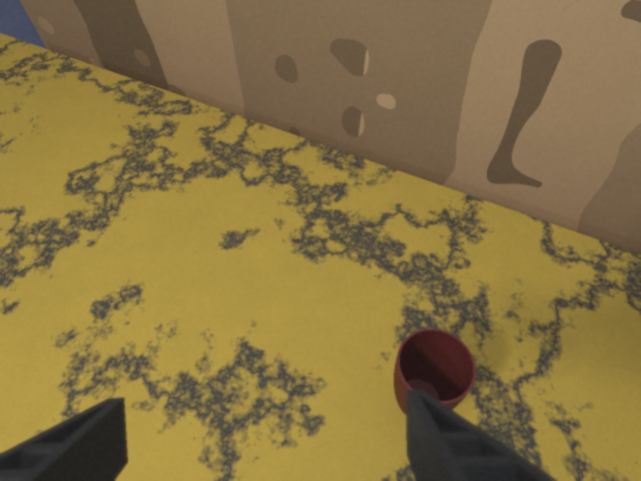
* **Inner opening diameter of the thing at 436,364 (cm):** 6
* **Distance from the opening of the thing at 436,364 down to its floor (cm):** 8
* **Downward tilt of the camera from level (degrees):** 52
